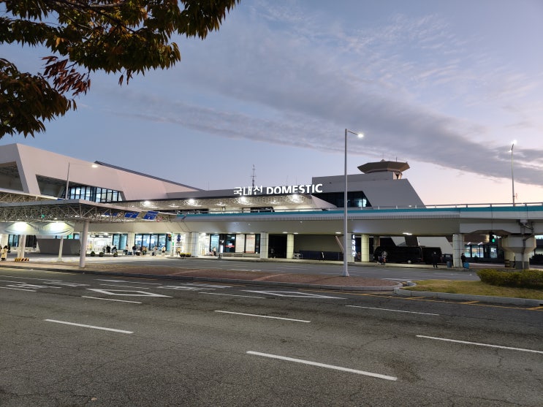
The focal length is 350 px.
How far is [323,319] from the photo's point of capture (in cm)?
996

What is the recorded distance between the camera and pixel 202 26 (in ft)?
15.5

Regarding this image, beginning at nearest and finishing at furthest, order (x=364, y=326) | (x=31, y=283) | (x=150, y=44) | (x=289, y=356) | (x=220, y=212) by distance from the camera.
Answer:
(x=150, y=44) → (x=289, y=356) → (x=364, y=326) → (x=31, y=283) → (x=220, y=212)

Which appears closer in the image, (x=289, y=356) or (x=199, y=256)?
(x=289, y=356)

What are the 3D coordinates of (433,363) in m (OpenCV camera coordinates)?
(2.88, 2.86, 6.23)

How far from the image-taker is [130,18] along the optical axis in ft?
18.0

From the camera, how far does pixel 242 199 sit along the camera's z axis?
5728 centimetres

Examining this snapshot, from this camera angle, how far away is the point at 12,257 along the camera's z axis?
4403 cm

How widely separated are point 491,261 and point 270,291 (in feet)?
209

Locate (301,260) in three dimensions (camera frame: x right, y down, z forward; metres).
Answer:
(4.63, 8.80, 53.88)

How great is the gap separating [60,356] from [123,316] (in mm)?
3813

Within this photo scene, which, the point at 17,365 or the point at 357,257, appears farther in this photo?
the point at 357,257

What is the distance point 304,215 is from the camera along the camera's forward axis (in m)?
47.8

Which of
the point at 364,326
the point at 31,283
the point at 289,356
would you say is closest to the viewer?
the point at 289,356

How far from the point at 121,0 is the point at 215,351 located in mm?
6235

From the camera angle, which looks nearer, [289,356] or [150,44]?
[150,44]

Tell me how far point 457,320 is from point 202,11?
34.1ft

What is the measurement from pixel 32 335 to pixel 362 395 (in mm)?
7301

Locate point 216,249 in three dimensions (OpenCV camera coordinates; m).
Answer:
(-10.03, 8.42, 63.84)

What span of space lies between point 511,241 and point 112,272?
40.9 m

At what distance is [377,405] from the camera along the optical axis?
14.6ft

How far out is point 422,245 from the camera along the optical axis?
2328 inches

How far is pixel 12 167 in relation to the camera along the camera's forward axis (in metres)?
58.1
